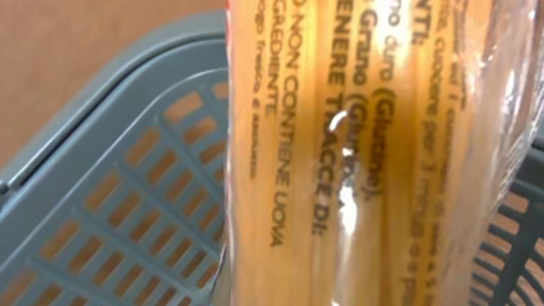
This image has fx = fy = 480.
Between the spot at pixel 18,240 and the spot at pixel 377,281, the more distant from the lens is the spot at pixel 18,240.
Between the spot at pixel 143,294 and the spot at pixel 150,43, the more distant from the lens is the spot at pixel 143,294.
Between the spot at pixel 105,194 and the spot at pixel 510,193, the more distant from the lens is the spot at pixel 105,194.
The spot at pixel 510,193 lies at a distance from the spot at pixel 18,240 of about 25.3 cm.
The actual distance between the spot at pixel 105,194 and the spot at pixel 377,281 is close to 26.0 cm.
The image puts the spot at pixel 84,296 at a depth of 31.3 cm.
